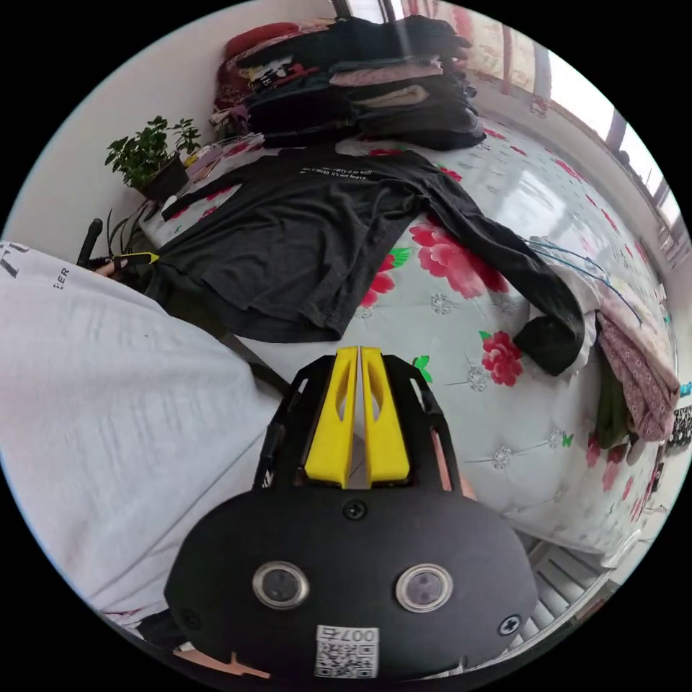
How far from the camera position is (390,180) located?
1.049 ft

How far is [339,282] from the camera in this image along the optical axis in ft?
0.924

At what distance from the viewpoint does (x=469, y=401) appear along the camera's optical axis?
0.763 feet

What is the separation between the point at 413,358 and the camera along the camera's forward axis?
0.255 m

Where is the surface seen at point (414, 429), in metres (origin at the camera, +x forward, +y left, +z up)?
(0.070, -0.025, -0.028)

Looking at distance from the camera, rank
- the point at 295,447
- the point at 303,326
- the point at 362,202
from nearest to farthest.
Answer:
the point at 295,447 < the point at 303,326 < the point at 362,202

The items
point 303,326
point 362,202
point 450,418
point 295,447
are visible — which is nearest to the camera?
point 295,447

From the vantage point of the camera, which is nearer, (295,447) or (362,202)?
(295,447)

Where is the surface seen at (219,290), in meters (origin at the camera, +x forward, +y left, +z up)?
(0.314, 0.232, 0.113)

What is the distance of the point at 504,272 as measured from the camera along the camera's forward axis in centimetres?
24.7

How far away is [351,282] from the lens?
0.284 meters

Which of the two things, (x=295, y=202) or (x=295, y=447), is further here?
(x=295, y=202)

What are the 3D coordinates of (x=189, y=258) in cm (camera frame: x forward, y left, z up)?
(35.2, 36.8, 22.0)

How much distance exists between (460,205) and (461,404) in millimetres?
385

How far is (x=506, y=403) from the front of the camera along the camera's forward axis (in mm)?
225

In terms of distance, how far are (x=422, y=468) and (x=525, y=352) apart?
30.6cm

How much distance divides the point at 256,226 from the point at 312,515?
0.464m

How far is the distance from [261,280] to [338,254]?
0.440ft

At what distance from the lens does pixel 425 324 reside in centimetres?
26.6

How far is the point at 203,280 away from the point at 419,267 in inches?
15.57

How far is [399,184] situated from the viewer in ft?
1.030

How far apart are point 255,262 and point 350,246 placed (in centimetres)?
17.2

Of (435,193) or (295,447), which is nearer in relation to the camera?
(295,447)
